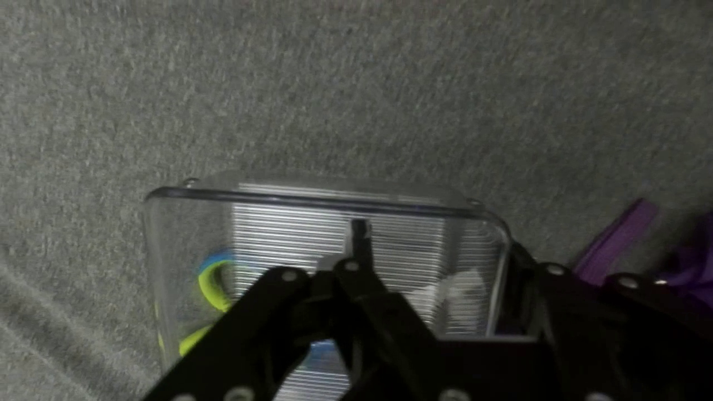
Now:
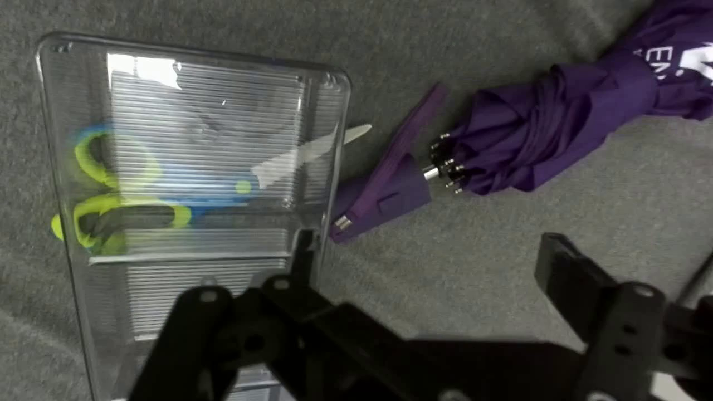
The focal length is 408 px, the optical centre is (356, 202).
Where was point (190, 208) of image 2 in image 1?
hidden
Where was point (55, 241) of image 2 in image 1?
hidden
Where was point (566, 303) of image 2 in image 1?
on the gripper
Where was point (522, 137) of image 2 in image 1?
out of view
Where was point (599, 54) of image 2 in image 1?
out of view
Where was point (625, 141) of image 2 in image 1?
out of view
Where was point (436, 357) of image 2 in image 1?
on the gripper
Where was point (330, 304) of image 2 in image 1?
on the gripper
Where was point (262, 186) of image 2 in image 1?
hidden
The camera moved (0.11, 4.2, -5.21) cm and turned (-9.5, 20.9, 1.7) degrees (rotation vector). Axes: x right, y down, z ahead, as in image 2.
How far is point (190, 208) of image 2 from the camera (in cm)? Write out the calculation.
In image 1: hidden, so can't triangulate
Depth by eye ≈ 27.0 cm
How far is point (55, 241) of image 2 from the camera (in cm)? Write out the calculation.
In image 1: hidden, so can't triangulate
Depth by eye ≈ 26.3 cm
